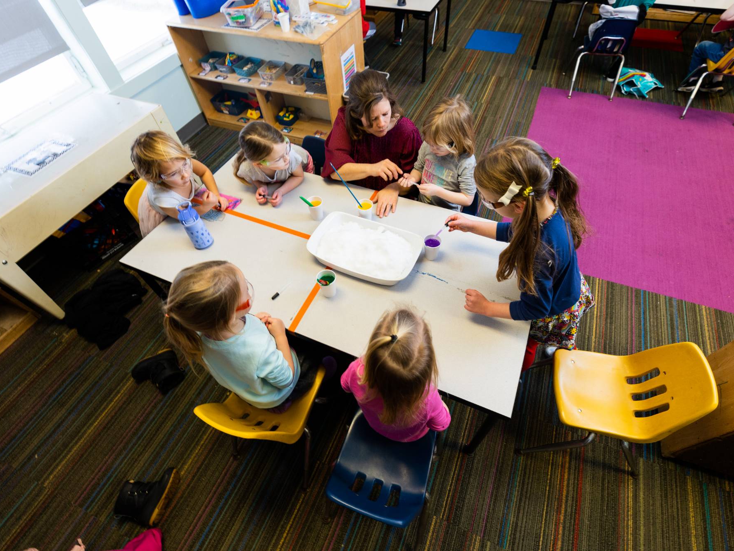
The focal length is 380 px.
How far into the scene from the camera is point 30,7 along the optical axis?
2505mm

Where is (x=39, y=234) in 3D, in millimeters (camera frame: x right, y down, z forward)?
(-1878, -237, 2207)

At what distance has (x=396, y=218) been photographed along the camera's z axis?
1.81 meters

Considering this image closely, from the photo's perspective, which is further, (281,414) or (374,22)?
(374,22)

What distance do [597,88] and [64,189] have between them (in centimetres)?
476

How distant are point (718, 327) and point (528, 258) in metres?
1.82

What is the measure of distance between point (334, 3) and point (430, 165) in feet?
6.96

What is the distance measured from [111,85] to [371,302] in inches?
118

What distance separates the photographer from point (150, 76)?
10.5 ft

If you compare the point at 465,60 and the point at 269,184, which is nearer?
the point at 269,184

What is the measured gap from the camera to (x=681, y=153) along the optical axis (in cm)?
318

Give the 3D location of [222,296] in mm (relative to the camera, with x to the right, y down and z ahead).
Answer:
(-439, 64, 1155)

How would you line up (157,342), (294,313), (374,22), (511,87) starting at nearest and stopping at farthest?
(294,313) < (157,342) < (511,87) < (374,22)

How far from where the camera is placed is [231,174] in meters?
2.14

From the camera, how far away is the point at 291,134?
3607 mm

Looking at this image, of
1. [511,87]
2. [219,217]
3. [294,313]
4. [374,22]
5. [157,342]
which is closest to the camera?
[294,313]

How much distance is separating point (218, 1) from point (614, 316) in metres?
3.92

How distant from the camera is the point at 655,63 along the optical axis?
13.4ft

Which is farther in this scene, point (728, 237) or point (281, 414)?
point (728, 237)

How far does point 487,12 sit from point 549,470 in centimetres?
563

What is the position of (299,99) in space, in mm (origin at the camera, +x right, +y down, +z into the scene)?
(-655, -1709, 3668)

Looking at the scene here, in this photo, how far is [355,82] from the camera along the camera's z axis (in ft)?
5.83

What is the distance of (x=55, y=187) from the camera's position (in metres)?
2.21
